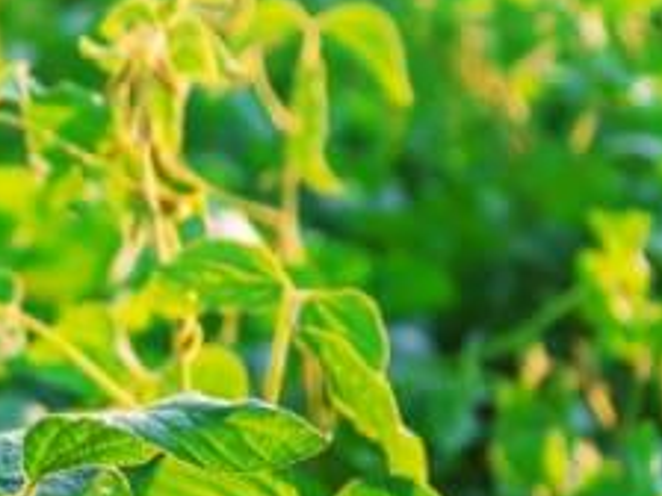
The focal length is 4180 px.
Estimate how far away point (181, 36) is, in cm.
165.1
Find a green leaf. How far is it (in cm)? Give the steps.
Pixel: (220, 432)
Opposite edges: (72, 417), (326, 444)
Size in the image = sqrt((326 - 72)**2 + (444 - 417)**2) = 255 px
Actual size ~ 7.8 cm
Distance from the camera = focal length * actual size / size in the image = 4180 * 7.8 / 255 = 127.9 cm
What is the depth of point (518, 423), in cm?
192.9
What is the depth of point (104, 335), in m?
1.67
